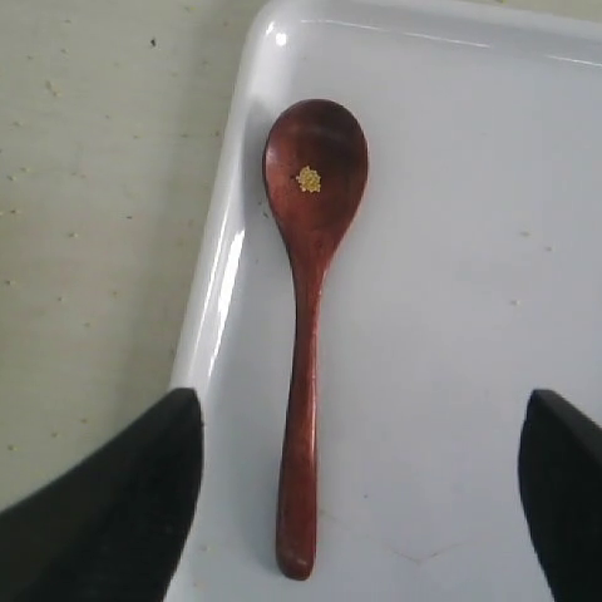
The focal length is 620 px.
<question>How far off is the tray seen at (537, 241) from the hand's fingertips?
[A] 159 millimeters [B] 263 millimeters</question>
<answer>[A] 159 millimeters</answer>
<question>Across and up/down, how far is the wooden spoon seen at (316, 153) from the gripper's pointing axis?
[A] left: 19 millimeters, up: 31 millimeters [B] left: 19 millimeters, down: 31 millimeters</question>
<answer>[A] left: 19 millimeters, up: 31 millimeters</answer>
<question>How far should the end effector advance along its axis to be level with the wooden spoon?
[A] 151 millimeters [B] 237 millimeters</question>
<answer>[A] 151 millimeters</answer>
